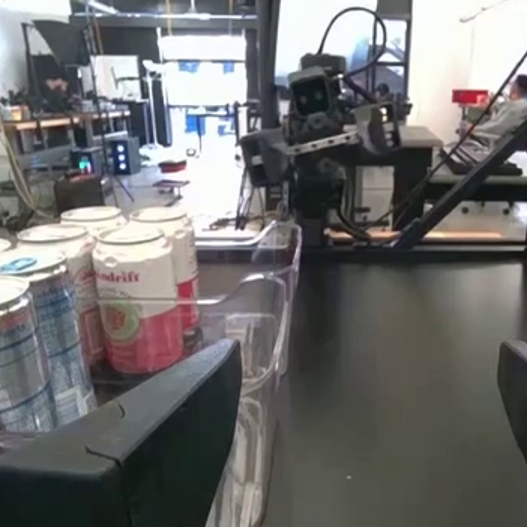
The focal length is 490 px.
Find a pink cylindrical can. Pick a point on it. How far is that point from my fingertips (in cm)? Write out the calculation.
Where the fingertips would meet: pixel (381, 361), depth: about 11.0 cm
Pink cylindrical can: pixel (132, 257), depth: about 39.1 cm
Ahead = object depth - fingertip depth = 39.1 - 11.0 = 28.1 cm
Right of the fingertips: about -17.4 cm
Down from the fingertips: about -3.4 cm
Distance = sqrt(ahead^2 + right^2 + down^2) = sqrt(28.1^2 + (-17.4)^2 + (-3.4)^2) = 33.2 cm
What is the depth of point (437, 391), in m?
0.40
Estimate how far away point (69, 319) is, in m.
0.32
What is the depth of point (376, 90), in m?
0.58
